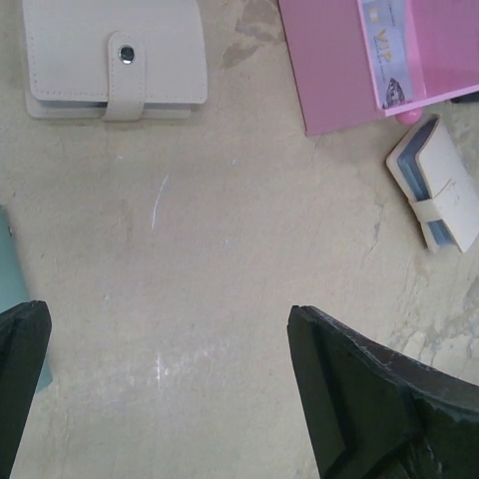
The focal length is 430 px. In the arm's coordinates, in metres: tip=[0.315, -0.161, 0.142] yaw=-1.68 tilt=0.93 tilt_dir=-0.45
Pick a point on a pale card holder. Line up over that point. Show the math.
Pale card holder: at (114, 62)
Where the gripper would land: (88, 284)
Gap right in the picture ≈ 0.003 m
Gap up in the picture ≈ 0.124 m
Picture right, in the arm's axes = (cos(yaw), sin(yaw)) = (cos(-1.68), sin(-1.68)) = (-0.109, -0.994)
Picture up, in the arm's axes = (-sin(yaw), cos(yaw)) = (0.994, -0.109)
Move = gap right · picture right + gap up · picture up = 0.003 · (-0.109, -0.994) + 0.124 · (0.994, -0.109) = (0.123, -0.016) m
Goal = tip + move = (0.315, -0.161) + (0.123, -0.016) = (0.438, -0.177) m
Length of the move = √(0.123² + (-0.016)²) = 0.124 m
Lined up before moving (within 0.02 m)? 0.124 ≥ 0.02, so no
